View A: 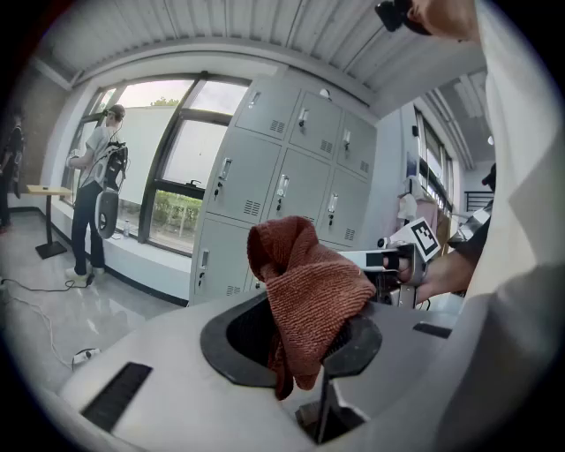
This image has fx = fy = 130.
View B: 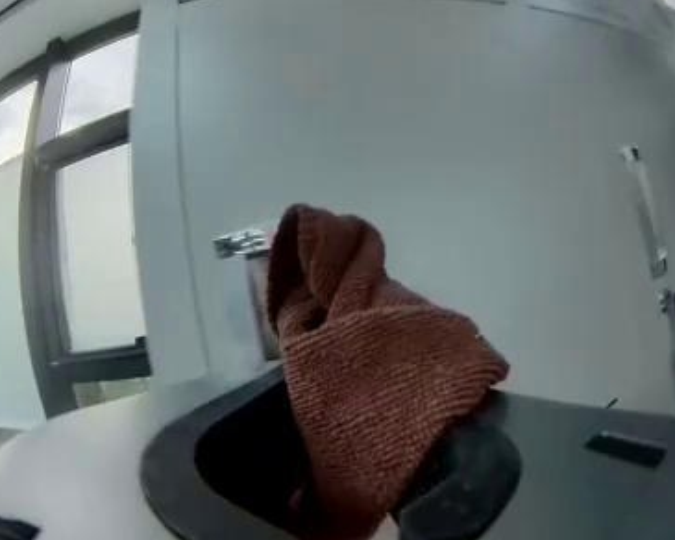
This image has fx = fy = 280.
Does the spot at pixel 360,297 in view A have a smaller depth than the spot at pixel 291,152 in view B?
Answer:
Yes.
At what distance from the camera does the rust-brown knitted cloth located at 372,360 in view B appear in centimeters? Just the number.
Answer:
7.4
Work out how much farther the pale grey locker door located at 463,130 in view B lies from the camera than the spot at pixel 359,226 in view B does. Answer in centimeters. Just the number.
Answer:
4.3
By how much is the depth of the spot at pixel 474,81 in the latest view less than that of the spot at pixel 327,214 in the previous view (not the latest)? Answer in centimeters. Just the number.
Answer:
57.7
